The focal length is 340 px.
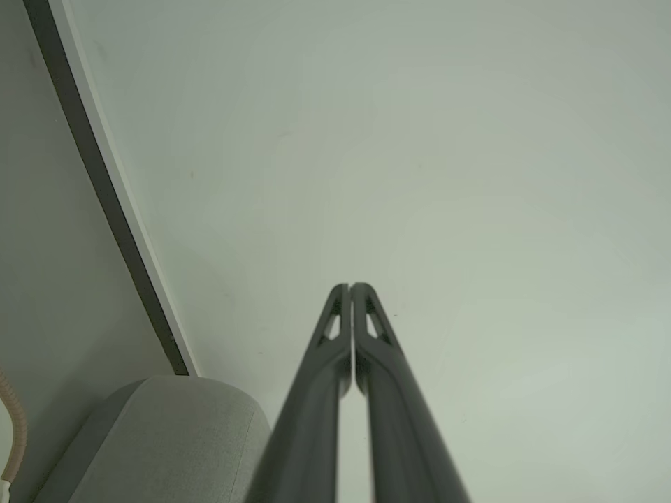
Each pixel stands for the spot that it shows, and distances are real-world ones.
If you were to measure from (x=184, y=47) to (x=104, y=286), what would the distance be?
0.483 meters

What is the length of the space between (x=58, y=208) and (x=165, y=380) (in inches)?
14.39

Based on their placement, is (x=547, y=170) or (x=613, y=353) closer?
(x=547, y=170)

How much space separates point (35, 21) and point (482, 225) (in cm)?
83.0

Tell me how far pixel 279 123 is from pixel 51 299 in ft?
1.610

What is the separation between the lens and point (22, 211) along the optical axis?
523 millimetres

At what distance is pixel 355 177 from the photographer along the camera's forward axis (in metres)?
0.636

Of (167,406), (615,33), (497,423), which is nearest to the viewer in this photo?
(615,33)

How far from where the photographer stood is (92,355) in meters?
0.664

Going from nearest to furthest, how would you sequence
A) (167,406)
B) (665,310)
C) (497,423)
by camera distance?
(167,406)
(665,310)
(497,423)

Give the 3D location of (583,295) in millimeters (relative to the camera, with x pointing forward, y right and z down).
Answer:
(751, 565, 99)

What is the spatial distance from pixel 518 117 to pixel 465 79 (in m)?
0.113

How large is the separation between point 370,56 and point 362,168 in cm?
17.6

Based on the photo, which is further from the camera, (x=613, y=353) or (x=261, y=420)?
(x=613, y=353)

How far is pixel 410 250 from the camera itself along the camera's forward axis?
0.714 meters

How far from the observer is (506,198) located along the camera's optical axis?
2.105ft

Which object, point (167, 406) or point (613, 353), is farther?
point (613, 353)

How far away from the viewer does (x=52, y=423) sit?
56.5cm

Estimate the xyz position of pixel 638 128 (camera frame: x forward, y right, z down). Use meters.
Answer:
(0.559, 0.515, -0.210)

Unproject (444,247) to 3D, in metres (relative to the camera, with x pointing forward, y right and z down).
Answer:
(0.706, 0.226, -0.007)

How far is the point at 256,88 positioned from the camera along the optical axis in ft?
1.856

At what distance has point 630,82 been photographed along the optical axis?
524 mm

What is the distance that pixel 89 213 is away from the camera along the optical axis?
66.1cm
